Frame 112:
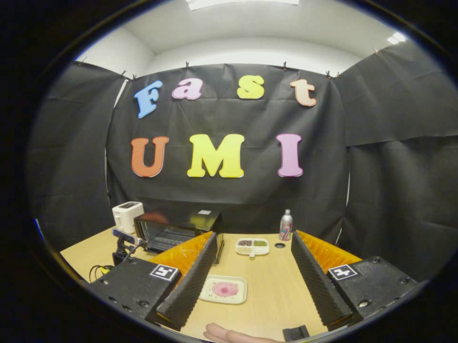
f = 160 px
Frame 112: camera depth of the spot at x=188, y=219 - 583 millimetres
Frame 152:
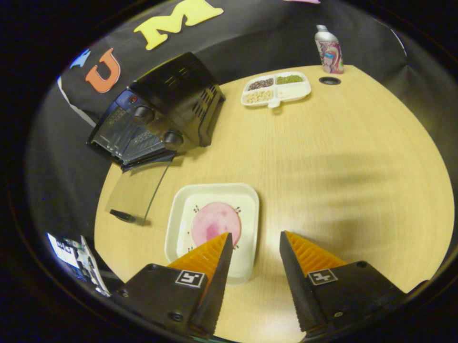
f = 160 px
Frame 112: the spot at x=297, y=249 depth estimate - 115 millimetres
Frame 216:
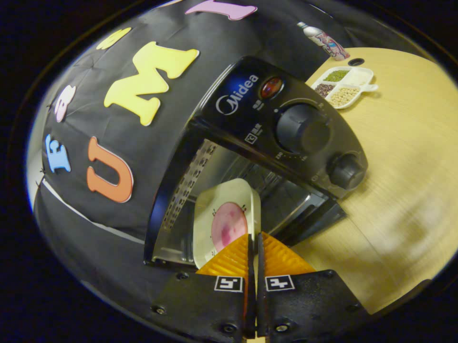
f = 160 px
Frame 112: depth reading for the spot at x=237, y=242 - 714 millimetres
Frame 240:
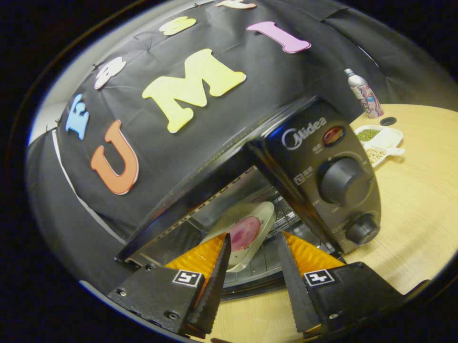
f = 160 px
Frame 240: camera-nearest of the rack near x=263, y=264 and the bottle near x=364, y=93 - the rack
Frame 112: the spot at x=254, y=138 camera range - 905 millimetres
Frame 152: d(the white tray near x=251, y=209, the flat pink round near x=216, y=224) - 55 millimetres
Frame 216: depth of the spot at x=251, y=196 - 153 millimetres
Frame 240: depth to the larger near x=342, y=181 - 71 millimetres
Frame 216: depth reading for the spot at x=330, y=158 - 105 millimetres
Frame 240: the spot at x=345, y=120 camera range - 70 millimetres
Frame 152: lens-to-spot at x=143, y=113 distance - 187 millimetres
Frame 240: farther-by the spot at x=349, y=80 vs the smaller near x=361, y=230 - 180 millimetres
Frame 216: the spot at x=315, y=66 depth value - 370 millimetres
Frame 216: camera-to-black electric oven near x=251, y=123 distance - 86 millimetres
